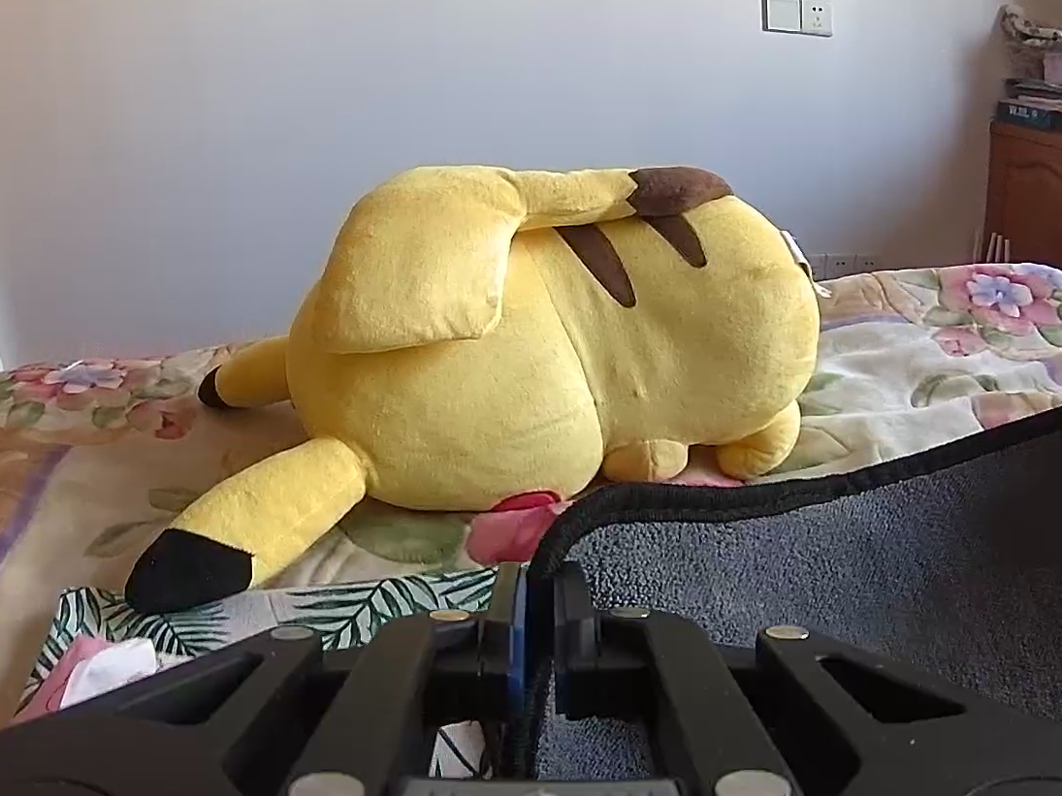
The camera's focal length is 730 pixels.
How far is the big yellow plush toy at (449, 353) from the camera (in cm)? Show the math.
True span ~ 22.5 cm
Endpoints: (408, 171), (485, 509)
Span in the image = sqrt((485 - 408)**2 + (509 - 171)**2) = 347 px
Distance = focal length * true span / span in the image = 730 * 22.5 / 347 = 47.3 cm
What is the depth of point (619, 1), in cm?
127.6
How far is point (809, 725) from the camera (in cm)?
7.4
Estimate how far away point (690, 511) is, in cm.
18.2
